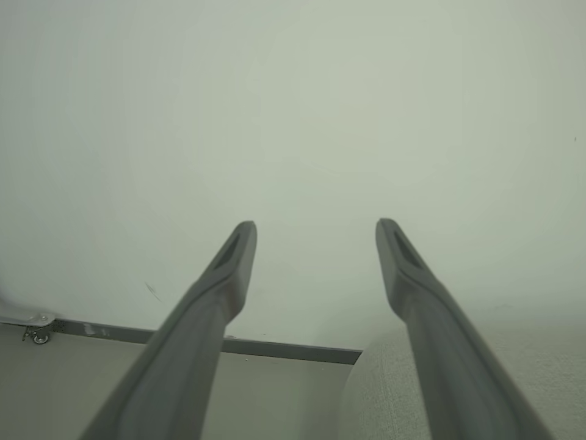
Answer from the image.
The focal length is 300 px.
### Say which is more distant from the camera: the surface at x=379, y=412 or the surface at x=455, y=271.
The surface at x=455, y=271.

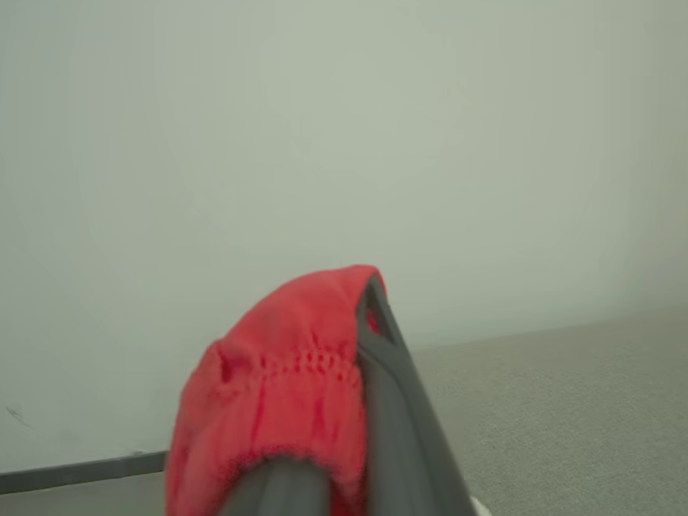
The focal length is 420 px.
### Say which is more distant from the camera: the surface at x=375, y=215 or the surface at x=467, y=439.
The surface at x=375, y=215.

